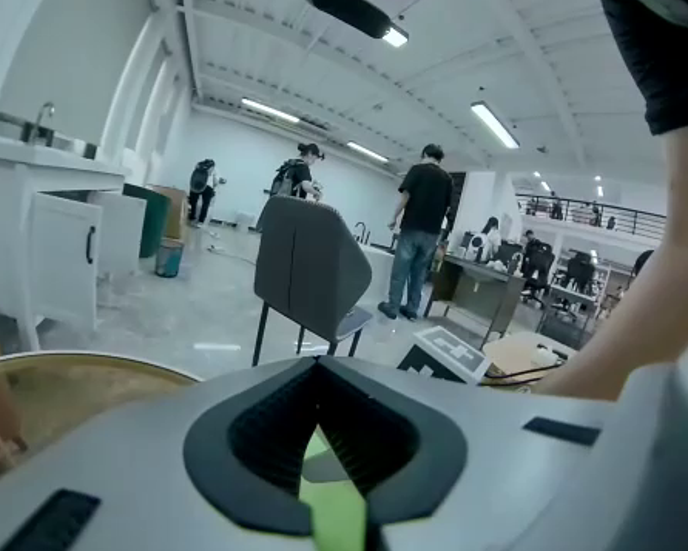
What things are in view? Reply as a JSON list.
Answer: ["chair", "people", "backpacks", "sink cabinet", "faucet", "bins", "desks", "ceiling lights", "railing", "gripper"]
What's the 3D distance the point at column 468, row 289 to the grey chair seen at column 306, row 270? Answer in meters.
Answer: Roughly 2.39 m.
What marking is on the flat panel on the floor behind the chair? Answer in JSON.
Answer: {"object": "flat panel", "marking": "black and white blocky pattern with a white border"}
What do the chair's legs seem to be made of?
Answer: They seem to be made of dark metal.
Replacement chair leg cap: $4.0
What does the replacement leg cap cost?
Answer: The replacement chair leg cap costs $4.0.
